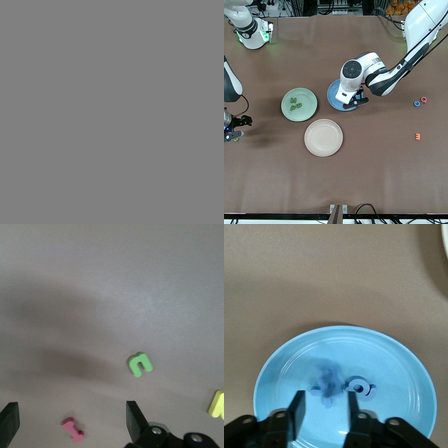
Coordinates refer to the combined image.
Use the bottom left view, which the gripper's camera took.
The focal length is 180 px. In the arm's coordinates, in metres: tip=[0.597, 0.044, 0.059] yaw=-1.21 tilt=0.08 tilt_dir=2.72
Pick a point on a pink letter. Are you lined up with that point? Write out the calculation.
Pink letter: at (73, 430)
Spot straight below the gripper: (78, 376)
Error right in the image: about -0.008 m
Error up in the image: about -0.071 m
Image right, in the arm's axes = (cos(yaw), sin(yaw)) = (cos(-1.21), sin(-1.21)) = (0.353, -0.936)
Image up, in the arm's axes = (-sin(yaw), cos(yaw)) = (0.936, 0.353)
Move = error right * image right + error up * image up = -0.008 * (0.353, -0.936) + (-0.071) * (0.936, 0.353) = (-0.069, -0.018) m
New position = tip + move = (0.597, 0.044) + (-0.069, -0.018) = (0.528, 0.026) m
Distance to move = sqrt((-0.069)^2 + (-0.018)^2) = 0.071 m
Lined up (within 0.02 m)? 0.071 >= 0.02, so no
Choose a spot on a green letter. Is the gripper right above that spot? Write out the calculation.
Green letter: at (134, 364)
Spot straight below the gripper: (78, 376)
Error right in the image: about 0.067 m
Error up in the image: about 0.019 m
Image right, in the arm's axes = (cos(yaw), sin(yaw)) = (cos(-1.21), sin(-1.21)) = (0.353, -0.936)
Image up, in the arm's axes = (-sin(yaw), cos(yaw)) = (0.936, 0.353)
Move = error right * image right + error up * image up = 0.067 * (0.353, -0.936) + 0.019 * (0.936, 0.353) = (0.041, -0.056) m
New position = tip + move = (0.597, 0.044) + (0.041, -0.056) = (0.638, -0.012) m
Distance to move = sqrt(0.041^2 + (-0.056)^2) = 0.069 m
Lined up (within 0.02 m)? 0.069 >= 0.02, so no
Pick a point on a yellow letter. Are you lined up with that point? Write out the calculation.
Yellow letter: at (220, 405)
Spot straight below the gripper: (78, 376)
Error right in the image: about 0.172 m
Error up in the image: about -0.033 m
Image right, in the arm's axes = (cos(yaw), sin(yaw)) = (cos(-1.21), sin(-1.21)) = (0.353, -0.936)
Image up, in the arm's axes = (-sin(yaw), cos(yaw)) = (0.936, 0.353)
Move = error right * image right + error up * image up = 0.172 * (0.353, -0.936) + (-0.033) * (0.936, 0.353) = (0.030, -0.173) m
New position = tip + move = (0.597, 0.044) + (0.030, -0.173) = (0.627, -0.129) m
Distance to move = sqrt(0.030^2 + (-0.173)^2) = 0.176 m
Lined up (within 0.02 m)? 0.176 >= 0.02, so no
